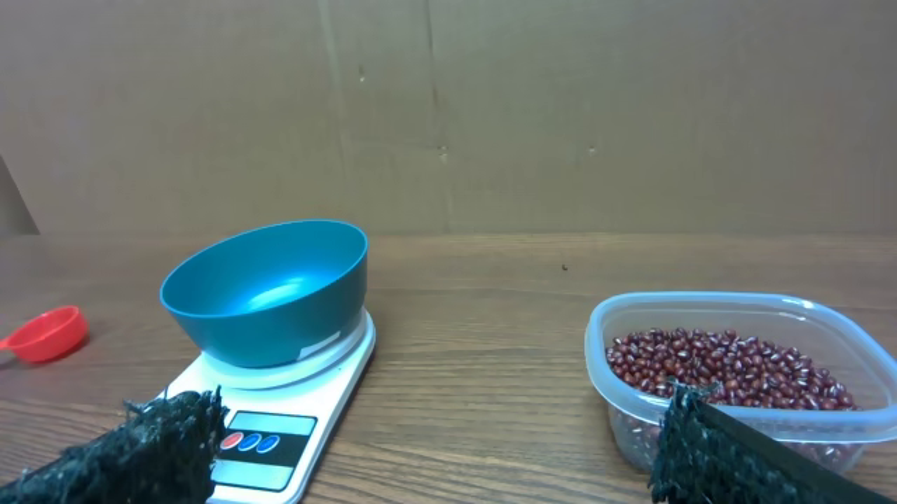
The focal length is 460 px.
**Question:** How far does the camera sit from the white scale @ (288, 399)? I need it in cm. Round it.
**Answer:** 34 cm

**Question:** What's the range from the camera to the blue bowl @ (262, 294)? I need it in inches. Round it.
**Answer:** 17 in

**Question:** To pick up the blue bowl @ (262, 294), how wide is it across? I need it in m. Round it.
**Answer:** 0.14 m

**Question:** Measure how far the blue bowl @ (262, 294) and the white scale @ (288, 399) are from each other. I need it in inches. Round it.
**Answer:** 5 in

